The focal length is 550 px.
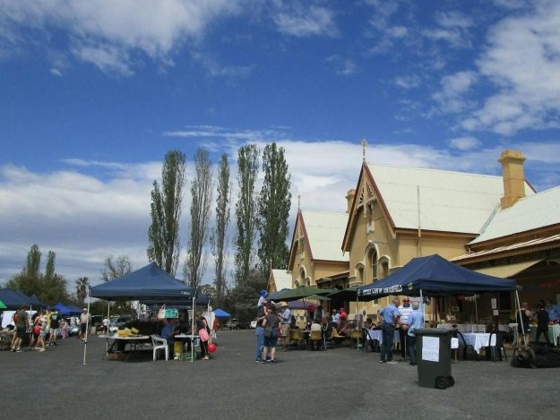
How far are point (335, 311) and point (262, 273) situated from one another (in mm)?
17839

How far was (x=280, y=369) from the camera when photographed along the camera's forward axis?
14.1 metres

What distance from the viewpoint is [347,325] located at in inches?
909

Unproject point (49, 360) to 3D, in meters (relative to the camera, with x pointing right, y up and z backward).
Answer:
(-7.41, -4.85, -17.67)

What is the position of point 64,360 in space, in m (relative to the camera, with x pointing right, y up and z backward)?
(-6.96, -4.85, -17.70)

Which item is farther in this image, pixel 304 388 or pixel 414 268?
pixel 414 268

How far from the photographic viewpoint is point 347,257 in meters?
41.4

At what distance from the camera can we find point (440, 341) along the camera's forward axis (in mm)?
10639

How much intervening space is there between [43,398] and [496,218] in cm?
2328

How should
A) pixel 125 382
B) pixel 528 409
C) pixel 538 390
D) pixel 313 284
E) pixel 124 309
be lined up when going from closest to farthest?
pixel 528 409 < pixel 538 390 < pixel 125 382 < pixel 313 284 < pixel 124 309

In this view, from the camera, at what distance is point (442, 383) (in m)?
10.4

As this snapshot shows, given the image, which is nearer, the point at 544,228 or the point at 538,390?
the point at 538,390

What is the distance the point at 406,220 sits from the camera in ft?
89.7

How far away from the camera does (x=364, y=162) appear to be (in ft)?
101

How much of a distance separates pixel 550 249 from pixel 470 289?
12.2 ft

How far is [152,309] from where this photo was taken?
48.7 metres

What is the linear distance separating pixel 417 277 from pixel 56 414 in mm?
10268

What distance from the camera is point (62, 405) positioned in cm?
925

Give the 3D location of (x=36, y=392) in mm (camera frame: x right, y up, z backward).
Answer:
(-4715, -3539, -10613)

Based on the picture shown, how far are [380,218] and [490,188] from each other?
724cm

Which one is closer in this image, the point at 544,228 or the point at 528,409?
the point at 528,409

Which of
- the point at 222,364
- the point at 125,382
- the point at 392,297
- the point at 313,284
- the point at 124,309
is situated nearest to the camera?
the point at 125,382

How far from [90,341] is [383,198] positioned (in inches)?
705
